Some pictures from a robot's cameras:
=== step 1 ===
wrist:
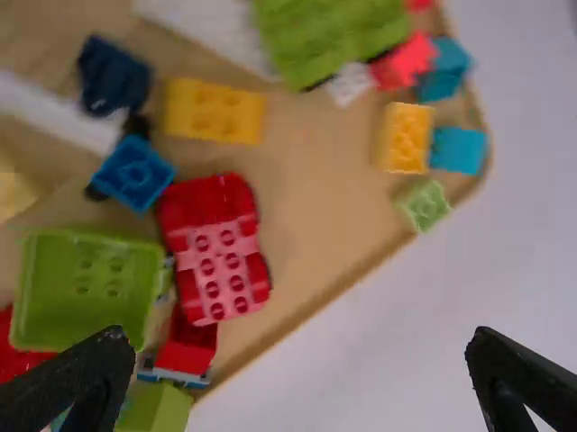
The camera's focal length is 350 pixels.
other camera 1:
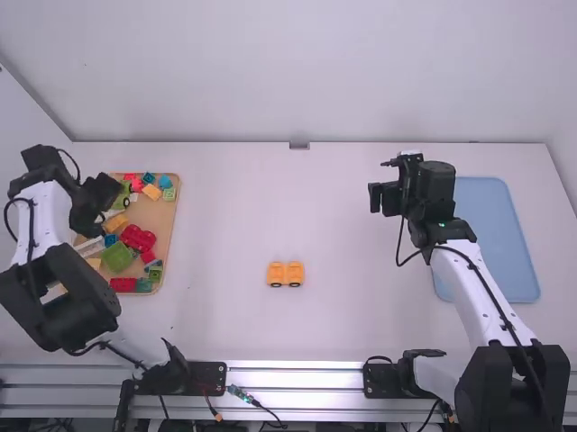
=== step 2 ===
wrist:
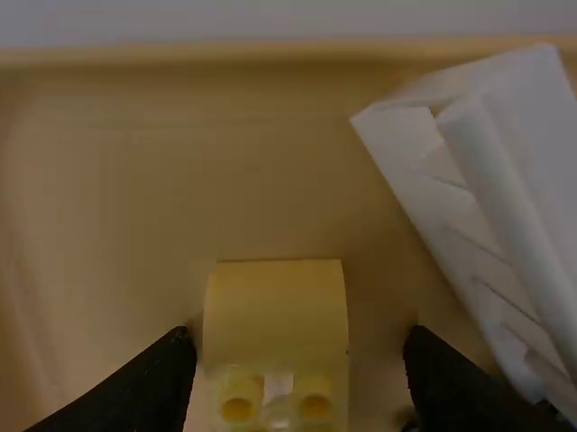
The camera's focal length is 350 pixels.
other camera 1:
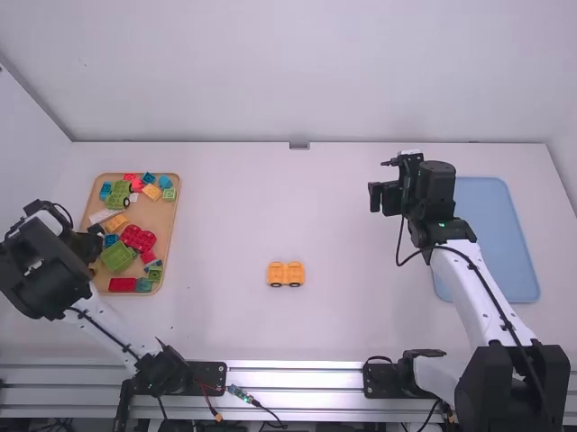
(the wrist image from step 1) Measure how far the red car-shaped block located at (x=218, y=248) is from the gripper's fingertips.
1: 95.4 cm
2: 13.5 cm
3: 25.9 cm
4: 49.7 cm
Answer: 2
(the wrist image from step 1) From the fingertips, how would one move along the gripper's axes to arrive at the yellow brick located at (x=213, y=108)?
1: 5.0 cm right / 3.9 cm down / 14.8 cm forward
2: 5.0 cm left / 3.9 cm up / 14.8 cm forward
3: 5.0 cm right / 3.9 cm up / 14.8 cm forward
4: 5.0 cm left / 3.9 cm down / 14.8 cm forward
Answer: 2
